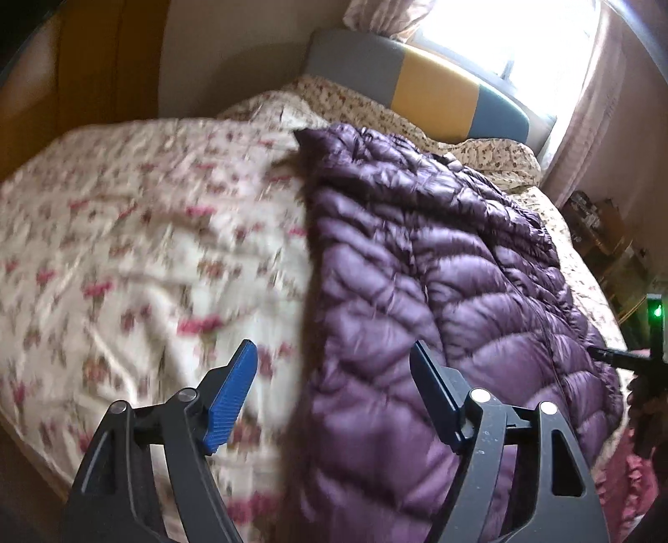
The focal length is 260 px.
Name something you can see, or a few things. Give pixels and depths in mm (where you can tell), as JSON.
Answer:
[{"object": "purple jacket", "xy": [418, 293], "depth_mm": 191}, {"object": "headboard", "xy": [418, 84], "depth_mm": 790}, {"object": "bed", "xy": [105, 234]}, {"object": "pillows", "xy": [480, 155], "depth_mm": 940}]

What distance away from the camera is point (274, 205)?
247mm

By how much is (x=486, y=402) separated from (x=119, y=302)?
0.704 ft

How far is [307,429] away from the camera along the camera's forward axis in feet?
0.40

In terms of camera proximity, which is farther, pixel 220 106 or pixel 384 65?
pixel 220 106

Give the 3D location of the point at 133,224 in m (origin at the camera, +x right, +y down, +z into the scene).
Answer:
(-0.189, -0.052, 0.185)

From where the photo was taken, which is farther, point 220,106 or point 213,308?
point 220,106

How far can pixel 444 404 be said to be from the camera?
72mm

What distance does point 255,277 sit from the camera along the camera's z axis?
7.22 inches

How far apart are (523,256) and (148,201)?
49.8cm

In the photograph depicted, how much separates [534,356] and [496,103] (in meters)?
1.26

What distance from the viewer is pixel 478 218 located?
11.72 inches

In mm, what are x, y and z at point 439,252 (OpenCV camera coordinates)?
(99, -26, 229)

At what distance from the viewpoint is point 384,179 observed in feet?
0.88

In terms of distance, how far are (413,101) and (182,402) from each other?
1.15 metres

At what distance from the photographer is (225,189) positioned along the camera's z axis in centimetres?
24.9

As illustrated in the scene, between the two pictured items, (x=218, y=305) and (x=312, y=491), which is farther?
(x=218, y=305)

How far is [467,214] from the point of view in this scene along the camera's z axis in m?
0.29
